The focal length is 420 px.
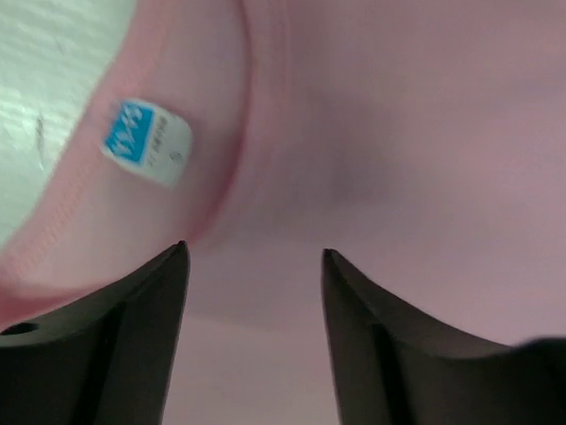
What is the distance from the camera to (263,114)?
0.526ft

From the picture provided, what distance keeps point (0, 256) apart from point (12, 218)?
19 millimetres

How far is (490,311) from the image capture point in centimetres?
25.0

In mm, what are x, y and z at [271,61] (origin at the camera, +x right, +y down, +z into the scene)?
(-4, -55, 151)

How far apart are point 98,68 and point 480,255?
0.668 ft

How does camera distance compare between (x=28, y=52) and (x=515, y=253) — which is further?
(x=515, y=253)

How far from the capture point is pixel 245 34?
14.5 centimetres

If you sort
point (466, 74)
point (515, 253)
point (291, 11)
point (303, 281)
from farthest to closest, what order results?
point (515, 253) → point (303, 281) → point (466, 74) → point (291, 11)

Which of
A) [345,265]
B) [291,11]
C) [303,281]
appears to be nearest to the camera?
[345,265]

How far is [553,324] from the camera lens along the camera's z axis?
272 mm

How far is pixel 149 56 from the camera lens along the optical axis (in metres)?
0.141

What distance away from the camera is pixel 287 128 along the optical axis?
16.5 cm

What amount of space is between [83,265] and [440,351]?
0.510 feet

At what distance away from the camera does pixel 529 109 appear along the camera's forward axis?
0.188 metres

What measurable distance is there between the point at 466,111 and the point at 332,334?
116 mm

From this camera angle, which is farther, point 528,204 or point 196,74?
point 528,204

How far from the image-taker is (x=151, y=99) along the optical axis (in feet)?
0.485

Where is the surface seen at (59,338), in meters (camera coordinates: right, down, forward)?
(-0.036, 0.021, 0.066)

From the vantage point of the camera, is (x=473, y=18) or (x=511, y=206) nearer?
(x=473, y=18)

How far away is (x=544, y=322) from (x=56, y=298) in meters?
0.284

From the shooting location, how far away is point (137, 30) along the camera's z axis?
0.446ft

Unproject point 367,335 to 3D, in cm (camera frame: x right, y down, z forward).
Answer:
(1.7, 2.4, 8.3)

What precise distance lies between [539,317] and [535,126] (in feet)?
0.446
